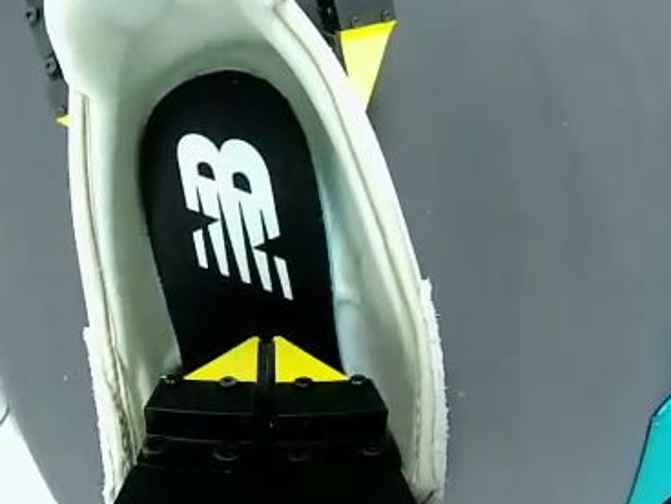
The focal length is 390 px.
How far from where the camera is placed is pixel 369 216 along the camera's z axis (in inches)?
3.21

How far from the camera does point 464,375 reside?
172 mm

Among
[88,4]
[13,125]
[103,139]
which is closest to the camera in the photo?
[88,4]

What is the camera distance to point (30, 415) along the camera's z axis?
0.542 ft

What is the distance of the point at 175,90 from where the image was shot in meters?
0.105

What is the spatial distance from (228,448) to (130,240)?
61mm

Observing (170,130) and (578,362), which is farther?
(578,362)

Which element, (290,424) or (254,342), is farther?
(254,342)

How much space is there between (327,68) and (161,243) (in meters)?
0.077

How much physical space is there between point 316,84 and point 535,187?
5.44 inches

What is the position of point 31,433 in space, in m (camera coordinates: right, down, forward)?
(-0.179, 0.124, 0.166)

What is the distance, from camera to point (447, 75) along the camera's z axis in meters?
0.161

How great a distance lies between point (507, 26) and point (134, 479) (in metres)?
0.228

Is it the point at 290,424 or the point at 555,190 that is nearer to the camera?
the point at 290,424

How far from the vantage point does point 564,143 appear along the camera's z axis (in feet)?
0.547

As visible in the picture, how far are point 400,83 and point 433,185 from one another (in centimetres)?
4.8

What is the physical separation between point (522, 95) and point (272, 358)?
6.39 inches

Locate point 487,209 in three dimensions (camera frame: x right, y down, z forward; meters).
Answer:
(0.070, -0.018, 0.167)

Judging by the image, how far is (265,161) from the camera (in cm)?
11.4

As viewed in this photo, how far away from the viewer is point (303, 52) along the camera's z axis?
70 millimetres

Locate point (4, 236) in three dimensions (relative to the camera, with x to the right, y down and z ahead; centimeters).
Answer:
(-17.9, -0.2, 15.5)

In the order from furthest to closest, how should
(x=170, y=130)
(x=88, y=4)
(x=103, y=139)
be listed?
1. (x=170, y=130)
2. (x=103, y=139)
3. (x=88, y=4)

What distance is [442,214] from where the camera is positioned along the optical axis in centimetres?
16.5
